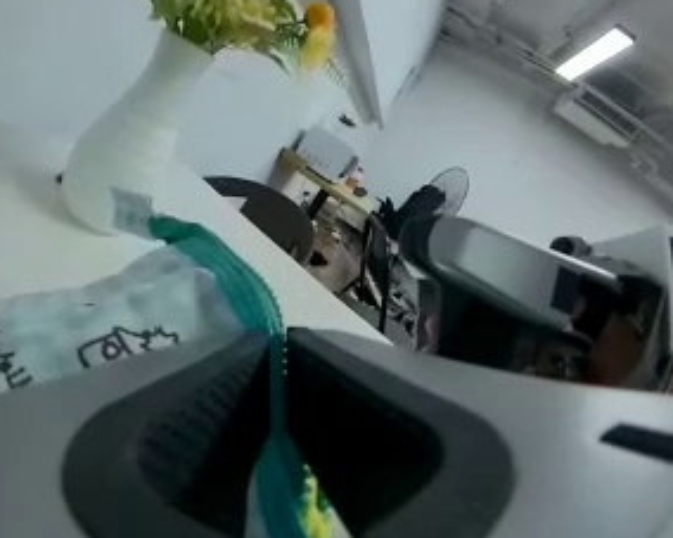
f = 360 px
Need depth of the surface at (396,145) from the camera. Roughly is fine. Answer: 477 cm.
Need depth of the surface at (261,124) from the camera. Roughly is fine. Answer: 146 cm.
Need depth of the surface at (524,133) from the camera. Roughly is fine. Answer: 444 cm.
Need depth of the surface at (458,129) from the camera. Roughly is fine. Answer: 458 cm.
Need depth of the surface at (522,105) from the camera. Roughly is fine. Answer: 436 cm.
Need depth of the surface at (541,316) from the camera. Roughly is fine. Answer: 16 cm.
